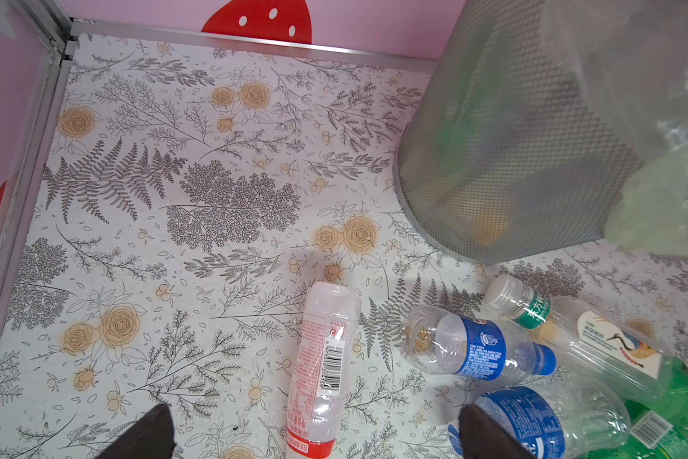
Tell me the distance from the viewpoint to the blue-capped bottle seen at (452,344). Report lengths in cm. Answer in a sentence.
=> The distance from the camera to the blue-capped bottle seen at (452,344) is 28 cm.
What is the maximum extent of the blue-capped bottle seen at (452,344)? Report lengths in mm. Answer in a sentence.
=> Judging from the image, the blue-capped bottle seen at (452,344) is about 162 mm long.
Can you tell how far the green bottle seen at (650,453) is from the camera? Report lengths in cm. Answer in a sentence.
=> The green bottle seen at (650,453) has a depth from the camera of 28 cm.
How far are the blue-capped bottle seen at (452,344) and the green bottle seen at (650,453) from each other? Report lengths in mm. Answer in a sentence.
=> Taking depth into account, the blue-capped bottle seen at (452,344) and the green bottle seen at (650,453) are 213 mm apart.
